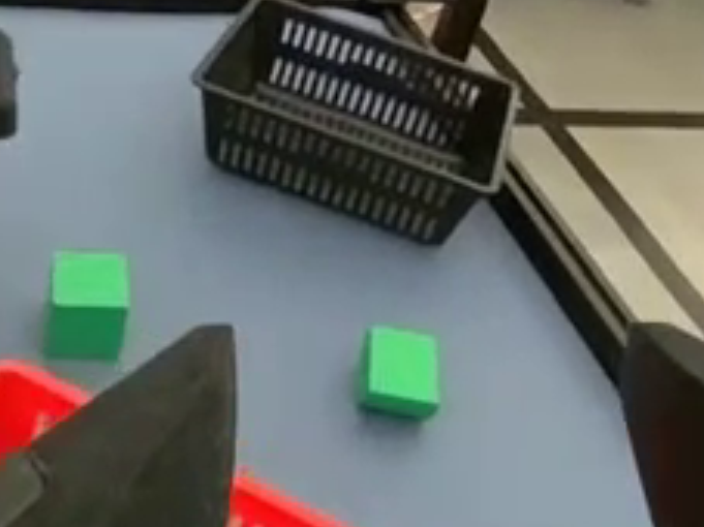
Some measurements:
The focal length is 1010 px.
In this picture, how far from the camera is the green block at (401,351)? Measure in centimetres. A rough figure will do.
It's 41 cm away.

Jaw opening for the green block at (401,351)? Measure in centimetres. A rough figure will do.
Maybe 3 cm.

